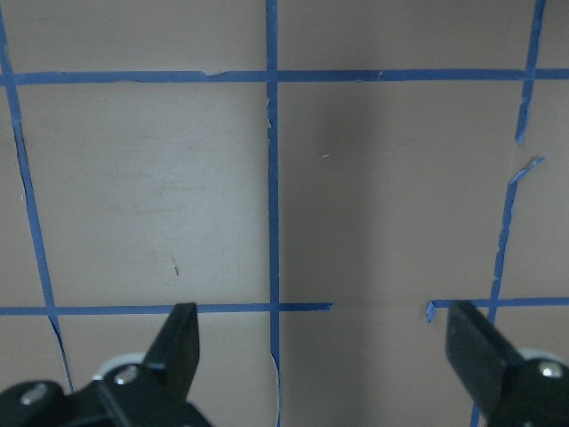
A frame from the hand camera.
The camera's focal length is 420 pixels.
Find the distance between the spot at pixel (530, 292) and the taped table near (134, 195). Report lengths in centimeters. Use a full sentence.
Going straight from the spot at pixel (530, 292) to the taped table near (134, 195) covers 42.8 cm.
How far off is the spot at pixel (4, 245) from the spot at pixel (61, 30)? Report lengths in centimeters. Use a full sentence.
Measured in 3D, the distance from the spot at pixel (61, 30) to the spot at pixel (4, 245) is 22.0 cm.
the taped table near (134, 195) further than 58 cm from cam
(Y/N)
N
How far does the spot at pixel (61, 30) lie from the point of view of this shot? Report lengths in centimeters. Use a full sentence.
The spot at pixel (61, 30) is at a depth of 36.1 cm.
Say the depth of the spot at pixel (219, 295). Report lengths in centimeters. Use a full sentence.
The camera is separated from the spot at pixel (219, 295) by 44.2 cm.
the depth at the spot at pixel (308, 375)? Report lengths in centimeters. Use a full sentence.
Along the camera's viewing axis, the spot at pixel (308, 375) is 47.6 cm out.
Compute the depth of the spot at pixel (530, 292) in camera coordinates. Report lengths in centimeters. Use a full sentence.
Seen from the camera, the spot at pixel (530, 292) lies at a depth of 45.1 cm.
